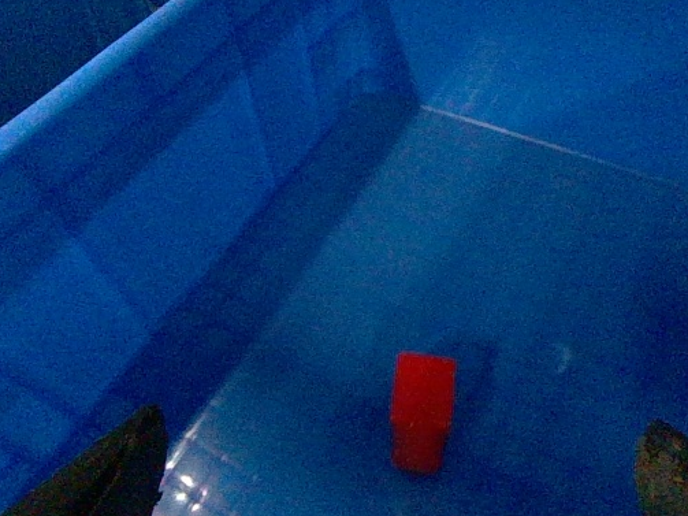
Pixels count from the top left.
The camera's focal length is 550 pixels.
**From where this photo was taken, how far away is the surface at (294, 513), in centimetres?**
About 28.2 cm.

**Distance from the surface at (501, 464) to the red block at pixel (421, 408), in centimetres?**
7.9 cm or so.

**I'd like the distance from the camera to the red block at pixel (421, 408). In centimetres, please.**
Somewhere near 24.7 cm.

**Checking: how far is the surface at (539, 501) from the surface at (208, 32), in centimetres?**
I'd say 29.9 cm.

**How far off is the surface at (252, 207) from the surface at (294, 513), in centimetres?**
20.8 cm or so.

